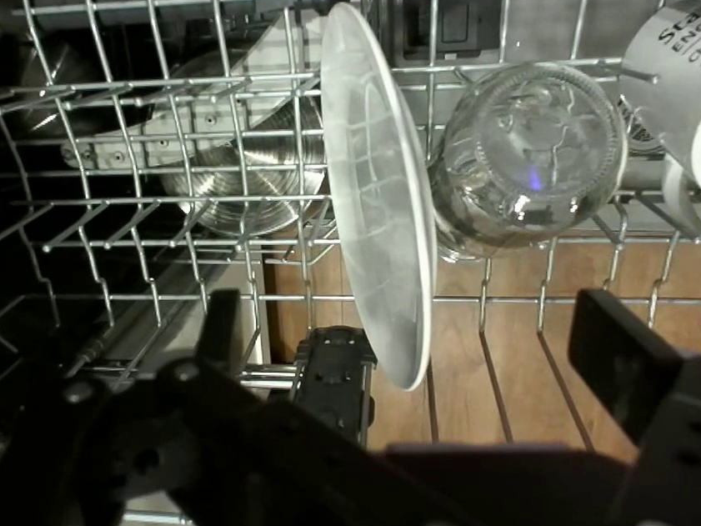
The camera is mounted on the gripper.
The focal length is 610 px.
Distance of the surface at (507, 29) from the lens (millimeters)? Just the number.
368

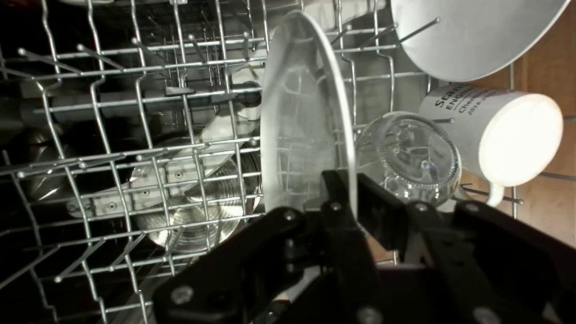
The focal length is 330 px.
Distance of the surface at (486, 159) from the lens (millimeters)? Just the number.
274

